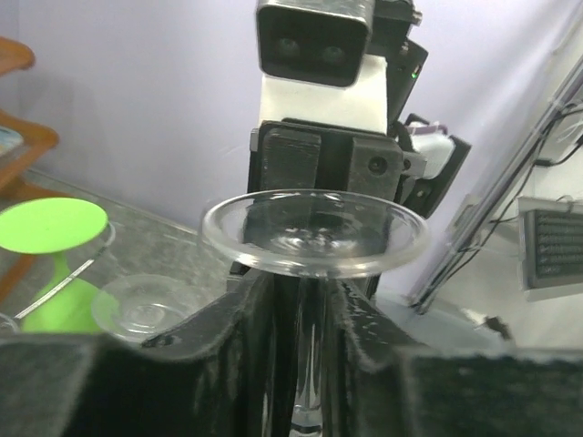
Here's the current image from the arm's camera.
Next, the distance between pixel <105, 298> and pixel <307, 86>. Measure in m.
~0.202 m
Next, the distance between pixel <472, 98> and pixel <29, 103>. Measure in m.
~0.935 m
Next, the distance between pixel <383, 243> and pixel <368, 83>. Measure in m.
~0.077 m
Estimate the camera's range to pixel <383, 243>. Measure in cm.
~12.0 cm
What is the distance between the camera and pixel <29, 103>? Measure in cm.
~88.0 cm
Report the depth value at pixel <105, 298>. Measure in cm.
~27.2 cm
